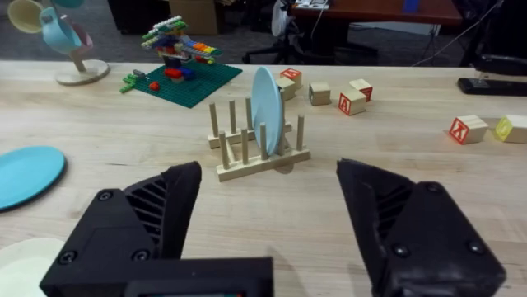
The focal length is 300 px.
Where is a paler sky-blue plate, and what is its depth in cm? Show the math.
Position in the image: (267, 110)
Opposite edges: (265, 67), (269, 155)
Apparent size = √((269 − 265)² + (155 − 67)²) = 88 px
Physical size ≈ 10.8 cm
Distance = focal length × physical size / apparent size = 300 × 10.8 / 88 = 36.8 cm
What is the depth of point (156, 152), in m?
0.433
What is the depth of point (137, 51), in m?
2.933
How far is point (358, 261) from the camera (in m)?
0.301
